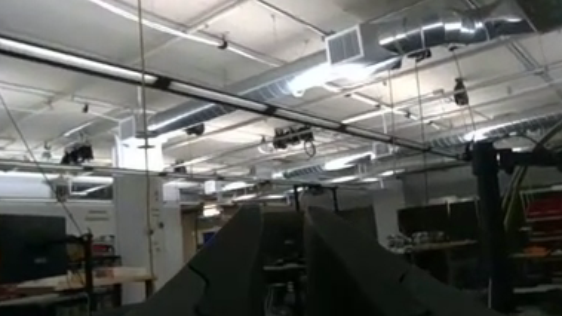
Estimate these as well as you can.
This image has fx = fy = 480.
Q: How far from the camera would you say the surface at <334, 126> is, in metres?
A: approx. 5.6 metres
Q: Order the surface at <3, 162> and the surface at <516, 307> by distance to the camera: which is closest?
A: the surface at <516, 307>
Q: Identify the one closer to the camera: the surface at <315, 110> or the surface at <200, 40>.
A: the surface at <200, 40>
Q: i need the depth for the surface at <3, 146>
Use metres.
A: approx. 5.4 metres
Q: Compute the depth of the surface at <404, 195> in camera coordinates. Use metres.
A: approx. 5.8 metres
